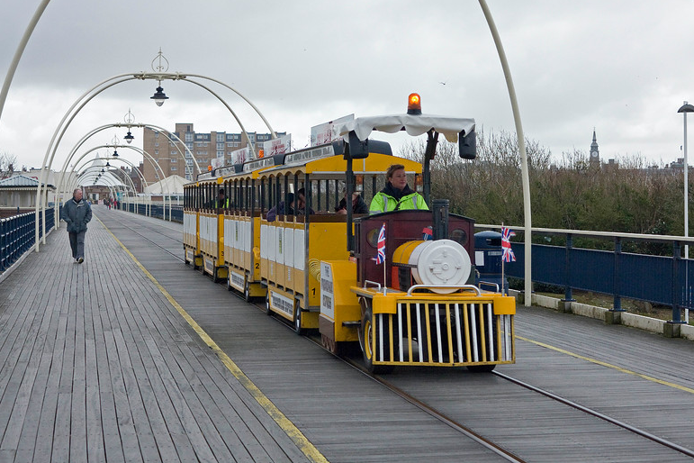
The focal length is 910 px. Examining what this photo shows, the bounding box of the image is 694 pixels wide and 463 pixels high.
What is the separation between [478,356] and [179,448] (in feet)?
12.3

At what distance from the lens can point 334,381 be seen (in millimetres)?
9589

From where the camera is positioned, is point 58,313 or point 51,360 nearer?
point 51,360

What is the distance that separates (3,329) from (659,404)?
9.27 metres

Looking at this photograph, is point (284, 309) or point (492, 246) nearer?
point (284, 309)

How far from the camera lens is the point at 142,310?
15.5 metres

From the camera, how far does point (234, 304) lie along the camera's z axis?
55.7 feet

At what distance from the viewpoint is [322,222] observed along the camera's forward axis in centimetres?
1244

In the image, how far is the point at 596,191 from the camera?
26.6 metres

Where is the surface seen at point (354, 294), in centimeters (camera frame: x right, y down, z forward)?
(9, 75, 1087)

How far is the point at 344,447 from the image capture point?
6967 mm

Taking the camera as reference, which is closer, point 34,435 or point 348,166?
point 34,435

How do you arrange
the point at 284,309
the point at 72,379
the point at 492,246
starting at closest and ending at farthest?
1. the point at 72,379
2. the point at 284,309
3. the point at 492,246

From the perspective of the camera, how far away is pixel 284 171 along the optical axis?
13722mm

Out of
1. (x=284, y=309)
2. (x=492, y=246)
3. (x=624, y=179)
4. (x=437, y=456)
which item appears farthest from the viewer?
(x=624, y=179)

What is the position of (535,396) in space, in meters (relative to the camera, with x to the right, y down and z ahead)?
(1.83, 1.61, 8.85)

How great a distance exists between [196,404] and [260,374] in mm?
1604

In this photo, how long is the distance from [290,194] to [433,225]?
14.7ft

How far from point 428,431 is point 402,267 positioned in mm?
2936

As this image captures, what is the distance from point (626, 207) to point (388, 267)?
1776 centimetres

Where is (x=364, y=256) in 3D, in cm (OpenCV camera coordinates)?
(20, 29, 1056)

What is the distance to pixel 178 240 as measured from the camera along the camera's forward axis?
43729mm

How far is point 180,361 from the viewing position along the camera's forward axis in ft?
34.8
